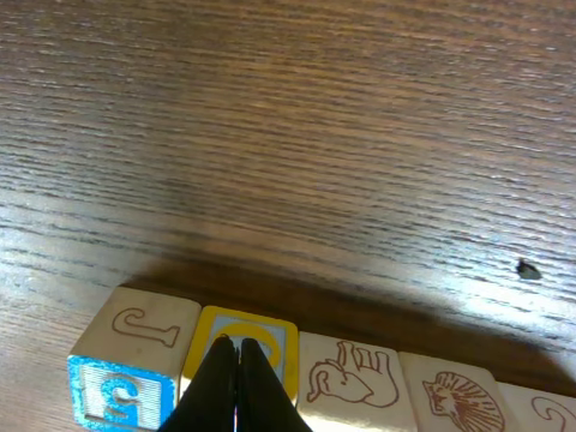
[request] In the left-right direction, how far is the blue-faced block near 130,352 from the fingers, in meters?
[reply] left 0.027
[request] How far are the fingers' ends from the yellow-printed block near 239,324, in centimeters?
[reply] 1.8
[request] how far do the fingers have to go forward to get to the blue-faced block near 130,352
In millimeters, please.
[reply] 6
